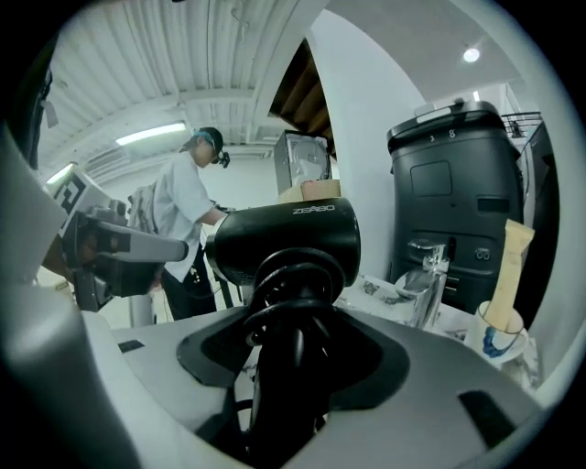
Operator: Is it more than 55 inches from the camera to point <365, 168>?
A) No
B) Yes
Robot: A)
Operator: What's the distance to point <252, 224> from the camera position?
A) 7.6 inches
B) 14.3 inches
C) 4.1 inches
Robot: C)
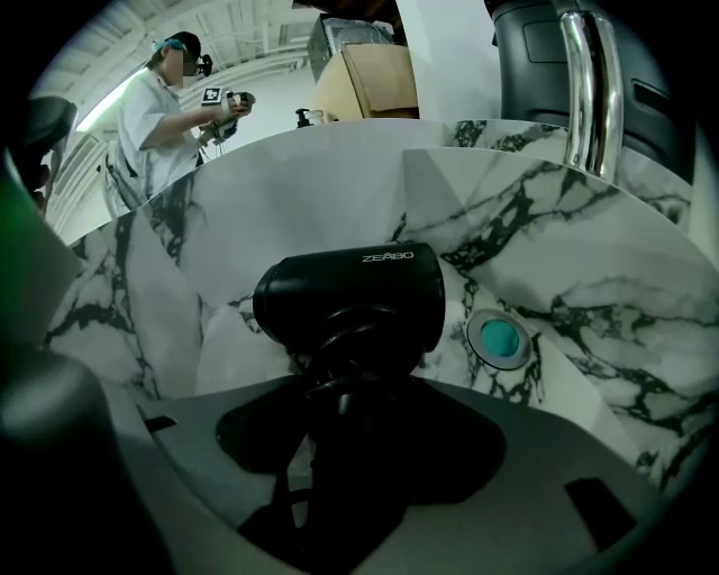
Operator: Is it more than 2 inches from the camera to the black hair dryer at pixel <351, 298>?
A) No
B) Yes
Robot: B)
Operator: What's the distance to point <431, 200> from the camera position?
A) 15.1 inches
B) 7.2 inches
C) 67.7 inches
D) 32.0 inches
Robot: B)
